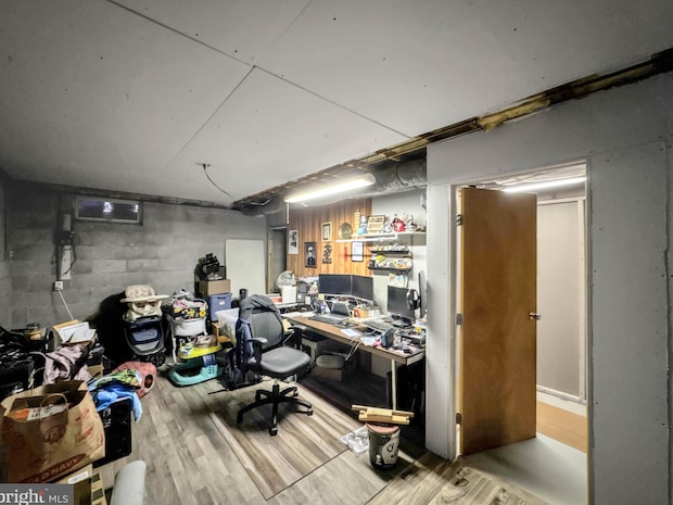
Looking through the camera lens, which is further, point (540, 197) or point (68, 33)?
point (540, 197)

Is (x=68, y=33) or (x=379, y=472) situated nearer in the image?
(x=68, y=33)

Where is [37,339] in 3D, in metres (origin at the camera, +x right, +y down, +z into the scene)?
(-3.01, 0.87, 2.76)

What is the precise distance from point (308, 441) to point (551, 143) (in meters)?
2.82

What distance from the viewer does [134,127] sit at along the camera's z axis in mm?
1954

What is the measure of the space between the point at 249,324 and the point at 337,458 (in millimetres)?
1335

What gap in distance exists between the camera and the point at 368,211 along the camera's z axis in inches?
150

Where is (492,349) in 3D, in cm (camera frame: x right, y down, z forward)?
(129, 80, 228)

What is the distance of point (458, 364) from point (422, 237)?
1483 mm

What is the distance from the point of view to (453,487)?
189 cm

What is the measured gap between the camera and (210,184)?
3588 mm

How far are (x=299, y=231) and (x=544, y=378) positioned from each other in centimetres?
406

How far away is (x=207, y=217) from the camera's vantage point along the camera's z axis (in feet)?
16.5

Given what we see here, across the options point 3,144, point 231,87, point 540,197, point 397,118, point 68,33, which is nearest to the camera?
point 68,33

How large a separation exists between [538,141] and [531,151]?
64mm

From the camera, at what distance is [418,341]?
2531 mm

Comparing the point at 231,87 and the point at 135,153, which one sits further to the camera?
the point at 135,153

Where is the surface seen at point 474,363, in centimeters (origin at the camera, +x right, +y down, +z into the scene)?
(112, 89, 222)

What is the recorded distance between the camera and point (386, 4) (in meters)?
0.96

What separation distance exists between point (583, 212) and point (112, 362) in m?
6.30

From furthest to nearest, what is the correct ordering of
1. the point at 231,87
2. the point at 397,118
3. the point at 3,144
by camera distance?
the point at 3,144
the point at 397,118
the point at 231,87

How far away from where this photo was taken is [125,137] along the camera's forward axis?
2127 millimetres

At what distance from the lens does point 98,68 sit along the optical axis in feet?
4.32
